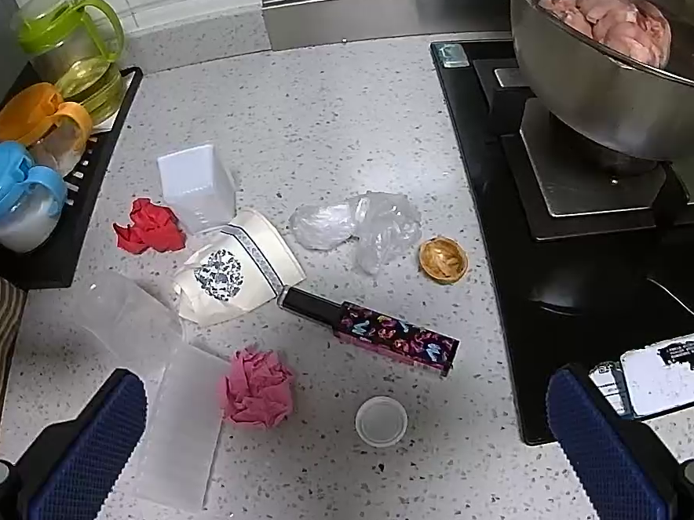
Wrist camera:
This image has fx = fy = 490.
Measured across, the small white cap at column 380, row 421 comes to 3 centimeters.
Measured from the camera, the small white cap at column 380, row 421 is 29 centimeters away.
